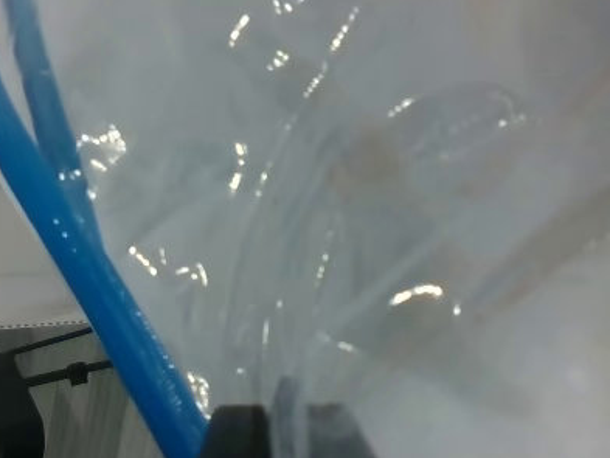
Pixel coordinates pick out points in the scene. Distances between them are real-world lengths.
Distance, pixel 0,387 to pixel 14,404? No need to be exact. Tell me briefly.
It comes to 2 cm.

Distance, pixel 16,319 to pixel 16,396? No need to be exact. Tell me briefly.
It comes to 97 cm.

Is pixel 603,409 at a shallower depth than pixel 0,387?
yes

What's the depth of pixel 16,396 in this frame? No need to be exact. Tell me briefly.
That's 59 cm.

Need depth of pixel 16,319 from the camera. No need to be exact. Tell me briefly.
152 cm, roughly.

Need depth of pixel 14,404 from the camera. No need to be exact. Tell me briefly.
59 cm or so.

